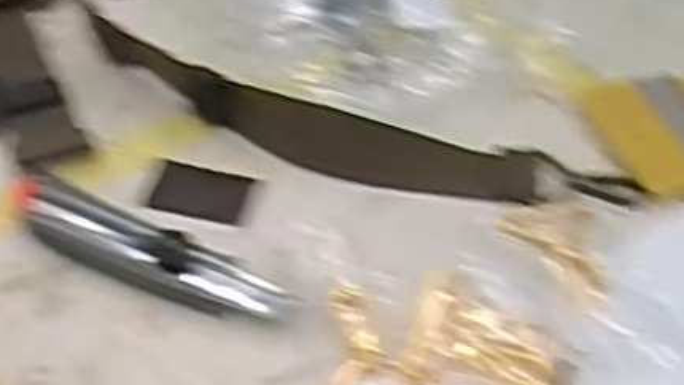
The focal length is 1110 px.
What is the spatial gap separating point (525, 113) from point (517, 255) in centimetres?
9.8

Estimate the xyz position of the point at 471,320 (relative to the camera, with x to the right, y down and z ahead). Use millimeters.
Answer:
(60, 59, 514)

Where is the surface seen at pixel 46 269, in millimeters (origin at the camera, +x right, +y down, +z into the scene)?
(-140, 36, 531)

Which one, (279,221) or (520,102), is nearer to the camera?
(279,221)

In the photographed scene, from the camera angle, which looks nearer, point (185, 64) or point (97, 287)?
point (97, 287)

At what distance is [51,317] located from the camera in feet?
1.682

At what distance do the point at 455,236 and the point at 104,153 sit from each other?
0.628 ft

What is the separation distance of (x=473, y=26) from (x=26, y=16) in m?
0.267

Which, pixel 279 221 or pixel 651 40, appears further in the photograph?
pixel 651 40

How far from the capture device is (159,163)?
59.1cm

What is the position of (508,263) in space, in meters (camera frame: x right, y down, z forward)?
(0.081, 0.034, 0.541)

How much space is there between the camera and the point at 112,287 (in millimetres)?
523

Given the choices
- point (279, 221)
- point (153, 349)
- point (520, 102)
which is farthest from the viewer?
point (520, 102)

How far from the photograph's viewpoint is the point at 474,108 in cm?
61.0

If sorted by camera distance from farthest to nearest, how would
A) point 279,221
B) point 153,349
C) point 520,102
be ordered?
point 520,102
point 279,221
point 153,349

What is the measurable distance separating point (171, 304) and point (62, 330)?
0.049 m

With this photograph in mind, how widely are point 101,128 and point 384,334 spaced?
204mm

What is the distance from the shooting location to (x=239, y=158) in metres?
0.595

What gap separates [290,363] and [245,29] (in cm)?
21.9

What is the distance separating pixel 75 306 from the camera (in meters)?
0.517

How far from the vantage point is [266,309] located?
515 mm

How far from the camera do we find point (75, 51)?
2.125ft

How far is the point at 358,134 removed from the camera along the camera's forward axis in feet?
1.965
